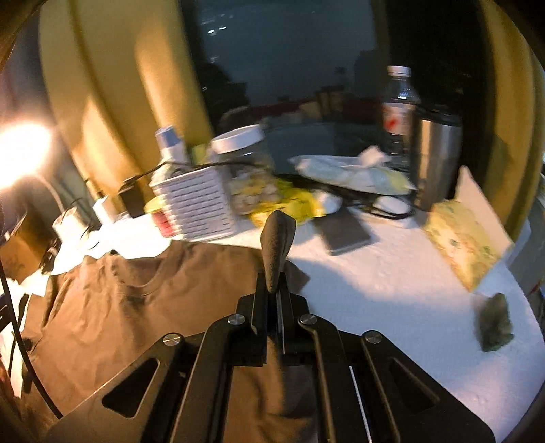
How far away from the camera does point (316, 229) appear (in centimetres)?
29.4

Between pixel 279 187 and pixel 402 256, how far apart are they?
0.662ft

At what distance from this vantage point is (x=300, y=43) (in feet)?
1.227

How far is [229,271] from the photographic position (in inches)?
10.00

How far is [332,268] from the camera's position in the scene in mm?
244

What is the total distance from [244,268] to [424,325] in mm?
222

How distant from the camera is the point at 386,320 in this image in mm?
176

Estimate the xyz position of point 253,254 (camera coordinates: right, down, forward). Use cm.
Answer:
(-1.9, 4.0, 26.8)

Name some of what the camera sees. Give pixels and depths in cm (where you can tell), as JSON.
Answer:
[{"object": "steel cup", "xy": [435, 159], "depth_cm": 21.9}, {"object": "brown T-shirt", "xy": [136, 300], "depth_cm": 22.7}, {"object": "yellow card", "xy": [467, 242]}, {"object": "water bottle", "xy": [398, 105]}, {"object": "phone", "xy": [342, 232], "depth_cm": 28.0}]

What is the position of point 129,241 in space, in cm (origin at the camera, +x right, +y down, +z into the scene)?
(-27.7, 3.7, 35.2)

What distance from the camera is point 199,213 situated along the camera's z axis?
28.7cm

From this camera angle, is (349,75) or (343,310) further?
(349,75)

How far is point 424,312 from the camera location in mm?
167

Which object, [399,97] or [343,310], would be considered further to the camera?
[399,97]

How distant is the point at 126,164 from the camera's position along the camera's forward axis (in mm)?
327

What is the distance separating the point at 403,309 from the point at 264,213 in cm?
21.4

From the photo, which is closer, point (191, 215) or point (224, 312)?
point (224, 312)

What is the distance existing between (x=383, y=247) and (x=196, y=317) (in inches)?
9.79
